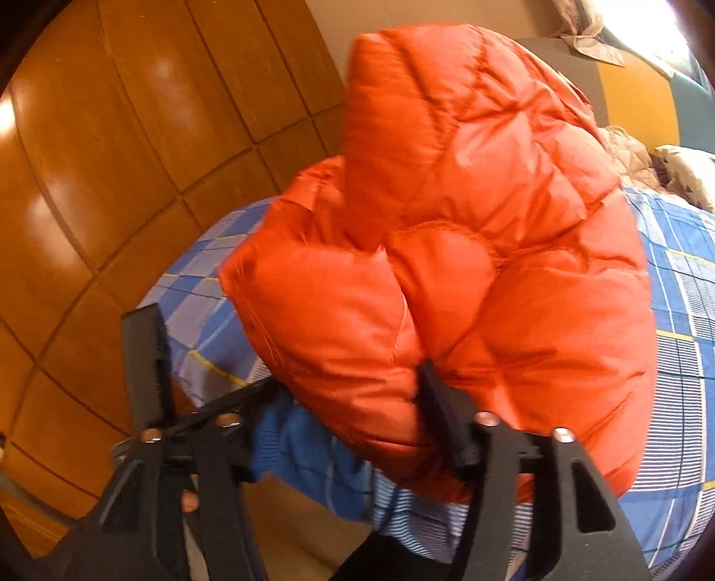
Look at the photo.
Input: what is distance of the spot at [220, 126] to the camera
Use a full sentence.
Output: From where the picture was taken, the spot at [220, 126] is about 76.8 centimeters away.
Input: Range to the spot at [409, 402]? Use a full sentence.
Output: The spot at [409, 402] lies at roughly 9.9 centimeters from the camera.
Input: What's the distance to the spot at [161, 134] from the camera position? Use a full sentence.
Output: The spot at [161, 134] appears at a camera distance of 59.3 centimeters.
